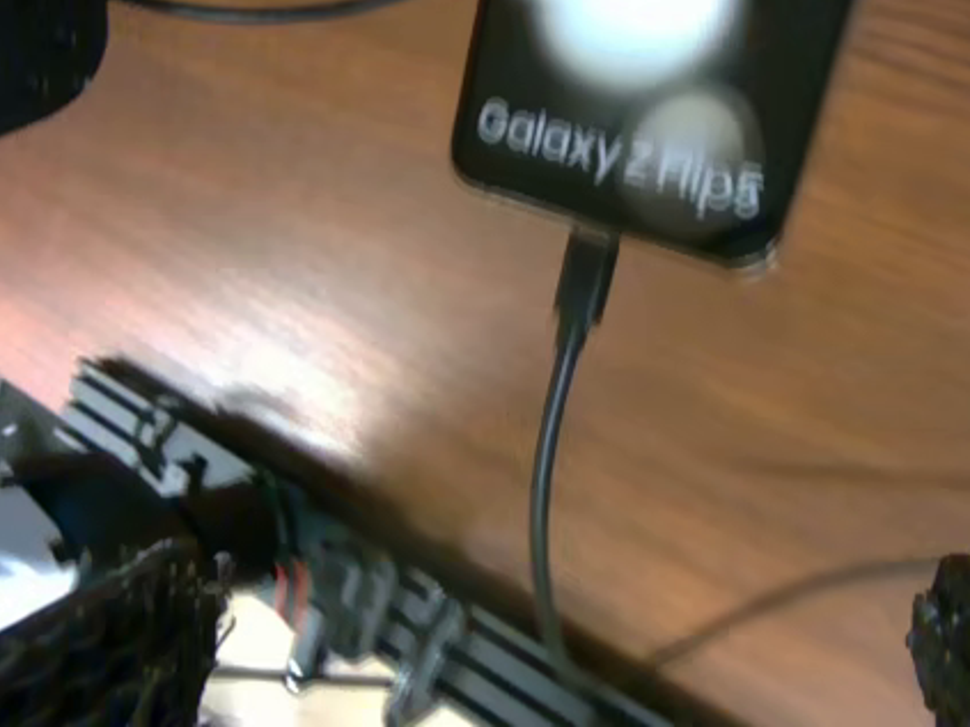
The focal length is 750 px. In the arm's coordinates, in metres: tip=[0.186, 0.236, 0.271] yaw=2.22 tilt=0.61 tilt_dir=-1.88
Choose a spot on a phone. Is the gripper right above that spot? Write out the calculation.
Phone: pixel (666, 5)
Spot straight below the gripper: (797, 421)
Error right in the picture ≈ 0.002 m
Error up in the picture ≈ 0.094 m
Picture right, in the arm's axes = (cos(yaw), sin(yaw)) = (cos(2.22), sin(2.22)) = (-0.605, 0.797)
Picture up, in the arm's axes = (-sin(yaw), cos(yaw)) = (-0.797, -0.605)
Move = error right × picture right + error up × picture up = 0.002 × (-0.605, 0.797) + 0.094 × (-0.797, -0.605) = (-0.076, -0.055) m
Goal = tip + move = (0.186, 0.236) + (-0.076, -0.055) = (0.110, 0.181) m
Distance to move = √((-0.076)² + (-0.055)²) = 0.094 m
Lined up (within 0.02 m)? 0.094 ≥ 0.02, so no
